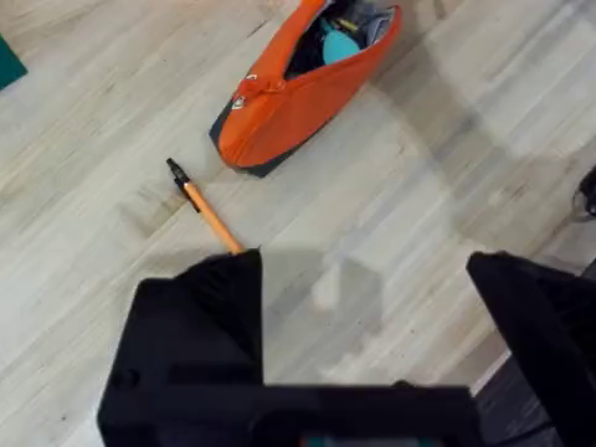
The bag located at 304,87 sits 410 mm from the camera.
The range from the camera to the orange pen located at 206,212 is 462 mm.
The Euclidean distance from the orange pen located at 206,212 to the surface at 283,273 measures 102 mm.
Between the bag located at 304,87 and the surface at 361,243, the distance is 177 mm.
The surface at 138,70 and the surface at 58,406 are 353 mm apart.
The surface at 49,241 lies at a distance from the surface at 550,49 of about 604 mm.
From the look of it, the surface at 550,49 is 559 mm from the camera.
